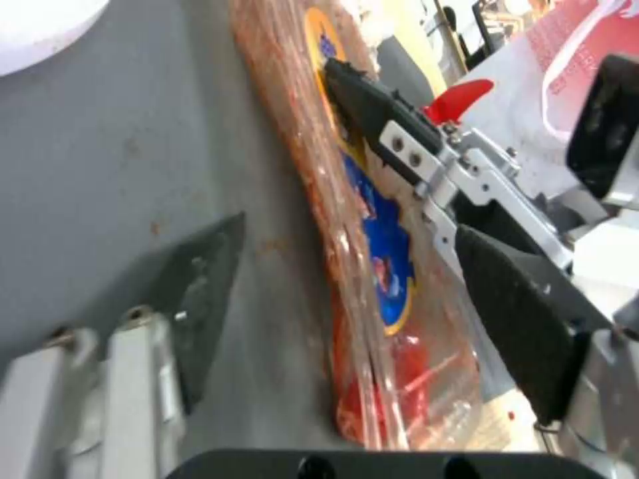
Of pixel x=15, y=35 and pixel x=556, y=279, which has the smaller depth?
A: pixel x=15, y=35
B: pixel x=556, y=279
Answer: A
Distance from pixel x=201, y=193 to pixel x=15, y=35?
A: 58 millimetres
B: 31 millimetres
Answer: A
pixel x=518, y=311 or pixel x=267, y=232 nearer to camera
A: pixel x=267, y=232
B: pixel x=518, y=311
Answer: B
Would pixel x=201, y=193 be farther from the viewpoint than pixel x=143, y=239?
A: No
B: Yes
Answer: B
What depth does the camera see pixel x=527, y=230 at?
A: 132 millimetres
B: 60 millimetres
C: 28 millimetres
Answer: A
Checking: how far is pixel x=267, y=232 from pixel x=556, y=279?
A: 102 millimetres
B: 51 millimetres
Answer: A
